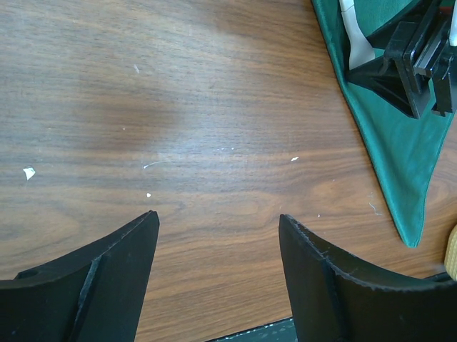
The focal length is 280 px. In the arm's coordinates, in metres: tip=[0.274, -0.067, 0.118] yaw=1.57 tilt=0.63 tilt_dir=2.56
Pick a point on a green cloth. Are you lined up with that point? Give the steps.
Green cloth: pixel (403, 145)
Where the gripper would land if lowered straight down: (175, 164)
Gap right in the picture ~ 0.293 m
Gap up in the picture ~ -0.006 m (measured in the arm's xy plane; from this camera angle, the point appears above the landing spot)
Picture right, in the arm's axes = (cos(yaw), sin(yaw)) = (cos(1.57), sin(1.57)) = (0.001, 1.000)
Picture up, in the arm's axes = (-sin(yaw), cos(yaw)) = (-1.000, 0.001)
Move = gap right * picture right + gap up * picture up = 0.293 * (0.001, 1.000) + (-0.006) * (-1.000, 0.001) = (0.006, 0.293) m
Goal = tip + move = (0.274, -0.067) + (0.006, 0.293) = (0.280, 0.226) m
Length of the move = sqrt(0.006**2 + 0.293**2) = 0.293 m
Lined up (within 0.02 m)? 0.293 >= 0.02, so no
